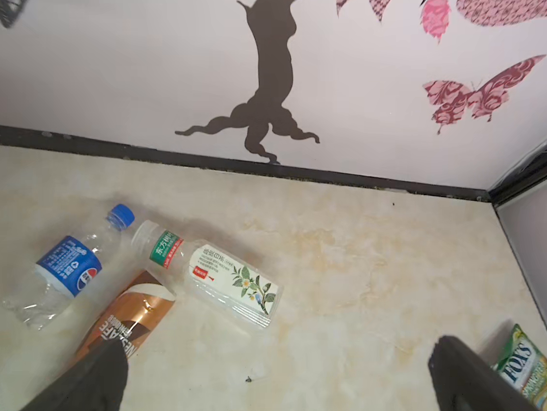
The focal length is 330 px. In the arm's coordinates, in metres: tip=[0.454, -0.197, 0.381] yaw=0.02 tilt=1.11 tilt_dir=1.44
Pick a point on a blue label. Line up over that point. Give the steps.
Blue label: pixel (68, 262)
Spot straight below the gripper: (181, 408)
Gap right in the picture ≈ -0.150 m
Gap up in the picture ≈ 0.126 m
Picture right, in the arm's axes = (cos(yaw), sin(yaw)) = (cos(0.02), sin(0.02)) = (1.000, 0.020)
Picture up, in the arm's axes = (-sin(yaw), cos(yaw)) = (-0.020, 1.000)
Move = gap right × picture right + gap up × picture up = -0.150 × (1.000, 0.020) + 0.126 × (-0.020, 1.000) = (-0.153, 0.123) m
Goal = tip + move = (0.454, -0.197) + (-0.153, 0.123) = (0.301, -0.074) m
Distance to move = √((-0.153)² + 0.123²) = 0.196 m
Lined up before the move (within 0.02 m)? 0.196 ≥ 0.02, so no
